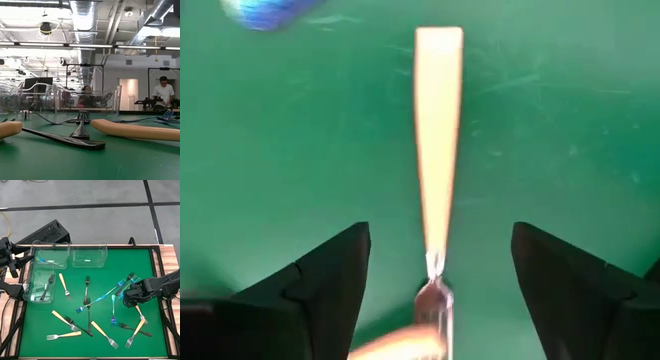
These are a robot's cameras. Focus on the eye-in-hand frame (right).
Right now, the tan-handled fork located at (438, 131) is 6.0cm from the gripper tips.
